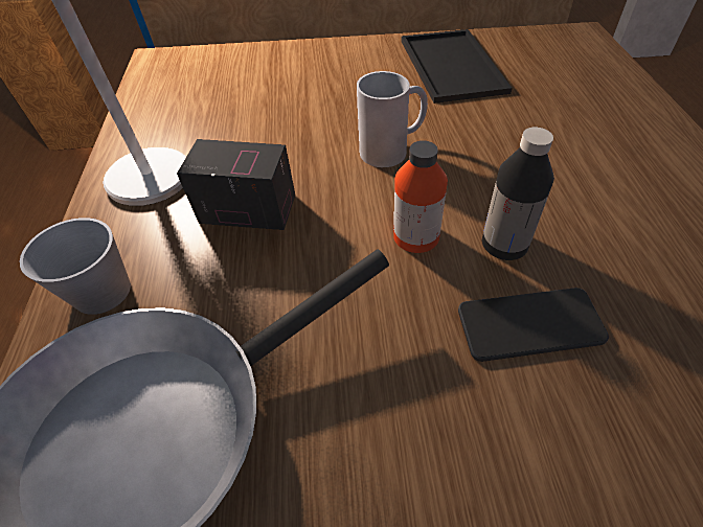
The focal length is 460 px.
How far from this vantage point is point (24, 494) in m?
0.42

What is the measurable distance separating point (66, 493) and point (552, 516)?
1.363ft

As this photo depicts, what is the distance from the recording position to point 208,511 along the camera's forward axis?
360 millimetres

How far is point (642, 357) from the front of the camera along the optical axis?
46.3cm

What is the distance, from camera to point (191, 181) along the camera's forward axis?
0.56 m

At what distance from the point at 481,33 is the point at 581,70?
0.22 metres

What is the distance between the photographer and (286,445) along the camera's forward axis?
0.43m

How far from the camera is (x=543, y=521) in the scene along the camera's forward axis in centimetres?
37.6

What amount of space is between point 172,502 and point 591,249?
0.53 meters

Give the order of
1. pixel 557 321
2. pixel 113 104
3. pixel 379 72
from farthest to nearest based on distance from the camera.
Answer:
pixel 379 72 → pixel 113 104 → pixel 557 321

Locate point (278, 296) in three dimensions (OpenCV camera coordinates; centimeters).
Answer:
(-8.2, 3.8, 54.0)

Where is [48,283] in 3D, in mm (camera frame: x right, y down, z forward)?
(-294, 20, 474)

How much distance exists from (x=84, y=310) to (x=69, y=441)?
145 mm

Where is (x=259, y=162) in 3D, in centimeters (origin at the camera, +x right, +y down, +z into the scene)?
(-10.8, -12.1, 56.1)

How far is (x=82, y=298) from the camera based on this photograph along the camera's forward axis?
1.658 feet

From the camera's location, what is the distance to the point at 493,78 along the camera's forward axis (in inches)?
32.17

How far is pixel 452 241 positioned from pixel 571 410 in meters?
0.24

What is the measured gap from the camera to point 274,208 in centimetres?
57.7

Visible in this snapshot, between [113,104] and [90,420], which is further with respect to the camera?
[113,104]

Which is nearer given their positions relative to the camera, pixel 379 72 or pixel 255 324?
pixel 255 324

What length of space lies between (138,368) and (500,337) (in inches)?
14.76

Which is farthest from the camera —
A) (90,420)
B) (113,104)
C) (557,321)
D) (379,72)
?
(379,72)
